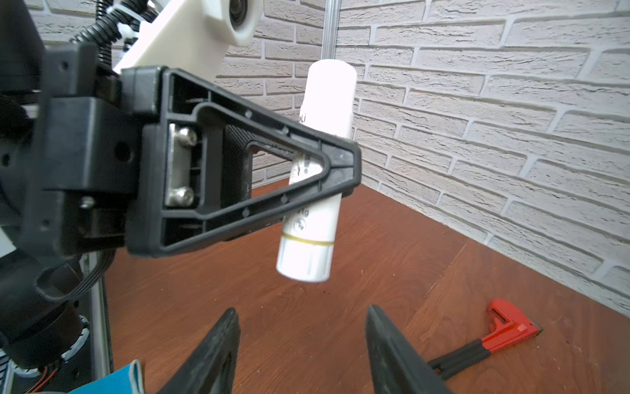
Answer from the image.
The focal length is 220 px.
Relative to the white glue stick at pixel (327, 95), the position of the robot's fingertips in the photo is lower.
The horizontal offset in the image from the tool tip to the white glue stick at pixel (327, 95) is 1.2 centimeters to the right.
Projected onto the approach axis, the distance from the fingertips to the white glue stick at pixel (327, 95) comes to 4.1 centimeters.
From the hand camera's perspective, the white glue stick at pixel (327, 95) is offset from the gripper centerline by 7.9 centimeters up.
